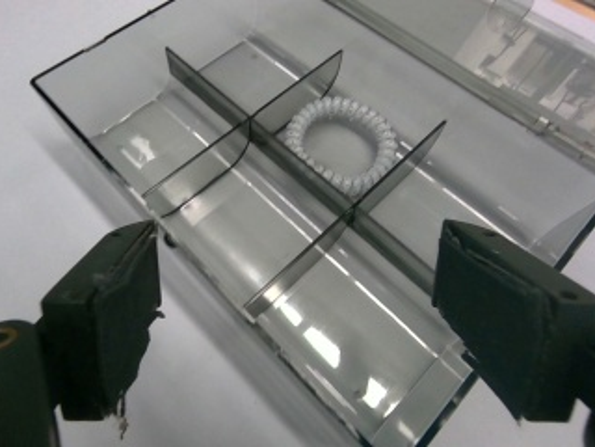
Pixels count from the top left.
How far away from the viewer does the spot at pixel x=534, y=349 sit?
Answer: About 71 mm
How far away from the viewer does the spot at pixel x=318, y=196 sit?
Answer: About 172 mm
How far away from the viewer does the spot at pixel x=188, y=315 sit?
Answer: About 158 mm
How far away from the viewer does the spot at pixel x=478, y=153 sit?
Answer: About 198 mm
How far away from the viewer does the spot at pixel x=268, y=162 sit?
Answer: About 184 mm
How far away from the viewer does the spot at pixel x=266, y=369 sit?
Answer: About 151 mm
